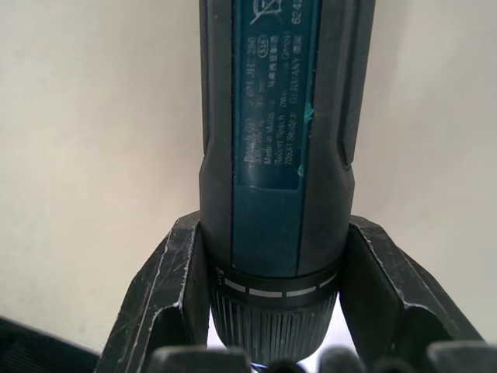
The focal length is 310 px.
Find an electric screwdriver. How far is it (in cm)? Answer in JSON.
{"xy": [285, 61], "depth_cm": 5.8}
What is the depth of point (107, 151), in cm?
11.5
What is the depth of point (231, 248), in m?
0.07
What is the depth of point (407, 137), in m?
0.09
